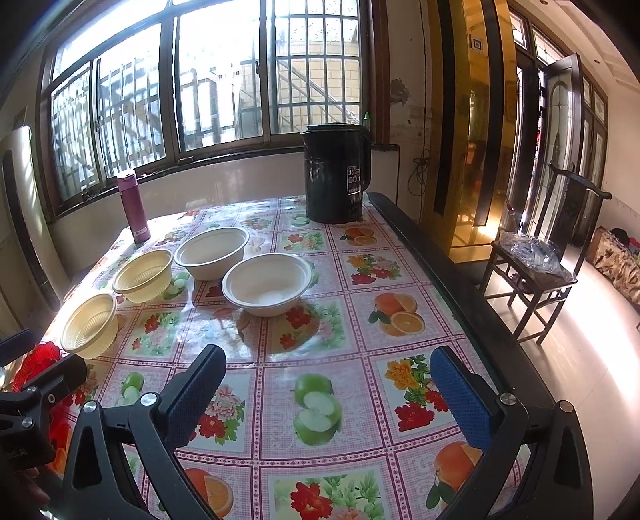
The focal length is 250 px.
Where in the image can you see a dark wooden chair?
[568, 215]

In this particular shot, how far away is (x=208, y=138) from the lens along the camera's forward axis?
124.3 cm

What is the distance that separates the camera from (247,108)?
3.936ft

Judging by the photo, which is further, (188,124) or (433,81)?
(188,124)

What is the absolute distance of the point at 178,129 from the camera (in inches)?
45.35

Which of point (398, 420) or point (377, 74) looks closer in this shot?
point (398, 420)

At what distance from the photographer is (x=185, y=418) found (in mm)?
65

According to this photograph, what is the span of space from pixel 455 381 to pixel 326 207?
552 mm

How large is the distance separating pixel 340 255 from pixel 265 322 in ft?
0.693

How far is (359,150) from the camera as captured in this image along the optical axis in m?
0.535

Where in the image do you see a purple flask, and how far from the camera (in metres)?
[133,206], 0.539 metres

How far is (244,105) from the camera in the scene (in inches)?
46.56

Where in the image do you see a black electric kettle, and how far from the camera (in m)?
[335, 172], 0.540 m

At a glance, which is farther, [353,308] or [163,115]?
[163,115]

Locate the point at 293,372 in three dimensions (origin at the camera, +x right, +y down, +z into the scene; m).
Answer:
(-0.038, 0.113, 0.270)

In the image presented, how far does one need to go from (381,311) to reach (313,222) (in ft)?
1.142

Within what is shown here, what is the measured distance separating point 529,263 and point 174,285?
143.3cm

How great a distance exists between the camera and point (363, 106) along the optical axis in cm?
125.3

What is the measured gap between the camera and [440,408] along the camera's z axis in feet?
0.703

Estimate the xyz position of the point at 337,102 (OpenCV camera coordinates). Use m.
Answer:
(0.072, -1.148, 1.344)
